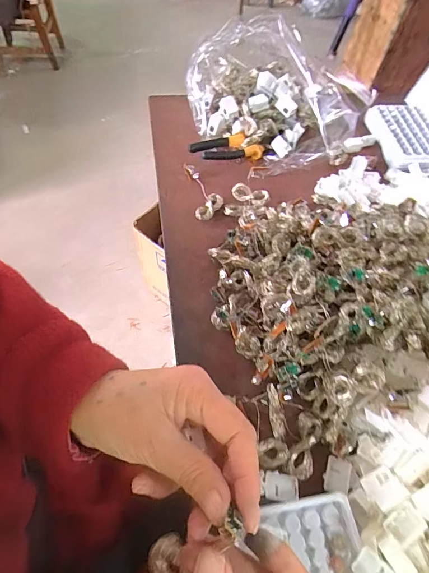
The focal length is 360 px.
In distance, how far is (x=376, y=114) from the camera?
1.908ft

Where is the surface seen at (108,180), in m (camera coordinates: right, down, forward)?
(-0.424, -0.424, 1.431)

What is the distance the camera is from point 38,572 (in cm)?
27.3

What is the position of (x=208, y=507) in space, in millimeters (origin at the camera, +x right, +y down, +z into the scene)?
(-3, 112, 182)

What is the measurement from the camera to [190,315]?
0.377 meters

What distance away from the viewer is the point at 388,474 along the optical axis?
27.7 cm

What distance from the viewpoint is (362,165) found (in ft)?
1.690

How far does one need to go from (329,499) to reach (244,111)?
1.583 ft

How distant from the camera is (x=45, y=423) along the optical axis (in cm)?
21.2

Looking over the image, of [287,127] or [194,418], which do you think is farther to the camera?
[287,127]

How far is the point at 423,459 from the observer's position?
0.892ft

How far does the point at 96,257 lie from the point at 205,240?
959 millimetres

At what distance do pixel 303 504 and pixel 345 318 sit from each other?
15.7 cm

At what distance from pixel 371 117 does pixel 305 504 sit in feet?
1.867

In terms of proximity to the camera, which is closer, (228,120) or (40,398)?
(40,398)

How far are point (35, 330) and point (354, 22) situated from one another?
4.894 feet

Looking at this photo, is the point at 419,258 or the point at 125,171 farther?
the point at 125,171

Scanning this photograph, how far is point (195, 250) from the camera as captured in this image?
1.431ft

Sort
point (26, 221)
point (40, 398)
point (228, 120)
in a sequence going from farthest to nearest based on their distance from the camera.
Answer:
point (26, 221) > point (228, 120) > point (40, 398)

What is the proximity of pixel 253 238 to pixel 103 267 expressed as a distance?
977 mm

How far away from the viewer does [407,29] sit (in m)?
1.034

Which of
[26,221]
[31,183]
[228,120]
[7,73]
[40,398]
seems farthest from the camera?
[7,73]

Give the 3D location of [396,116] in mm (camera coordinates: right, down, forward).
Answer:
(292, -273, 575)
